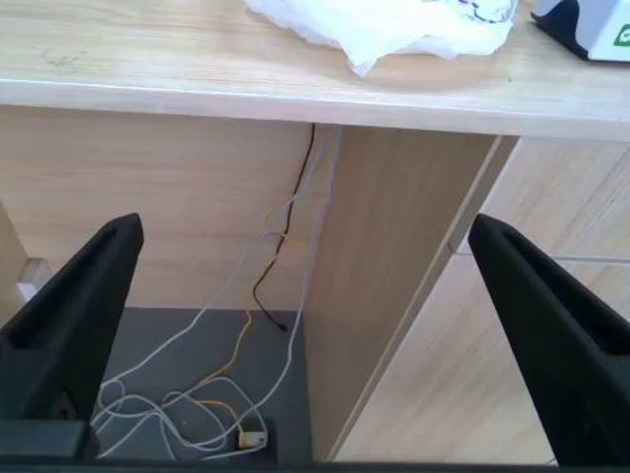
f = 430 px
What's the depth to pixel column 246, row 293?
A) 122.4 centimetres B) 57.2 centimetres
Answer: A)
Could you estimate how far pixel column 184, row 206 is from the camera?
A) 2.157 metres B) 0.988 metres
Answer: B)
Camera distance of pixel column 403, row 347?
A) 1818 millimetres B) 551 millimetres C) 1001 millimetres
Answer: B)
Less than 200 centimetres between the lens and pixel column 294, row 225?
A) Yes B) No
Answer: A)
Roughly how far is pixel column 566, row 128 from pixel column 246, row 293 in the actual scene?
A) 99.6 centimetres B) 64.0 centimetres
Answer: A)
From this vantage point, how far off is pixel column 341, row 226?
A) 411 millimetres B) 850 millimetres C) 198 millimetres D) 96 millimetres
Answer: B)
